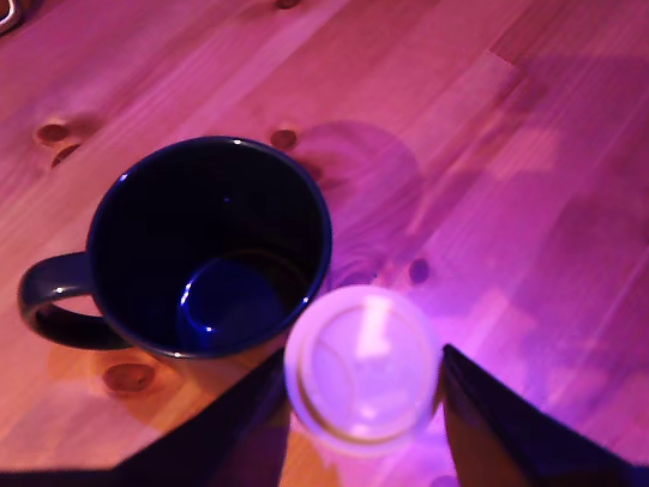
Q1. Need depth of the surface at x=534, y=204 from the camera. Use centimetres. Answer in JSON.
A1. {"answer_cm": 29.5}

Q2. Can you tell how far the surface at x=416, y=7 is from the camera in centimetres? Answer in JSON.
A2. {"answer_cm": 35.4}

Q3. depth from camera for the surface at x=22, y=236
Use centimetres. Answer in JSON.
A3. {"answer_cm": 28.6}

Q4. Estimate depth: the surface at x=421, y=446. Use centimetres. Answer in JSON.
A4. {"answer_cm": 24.5}

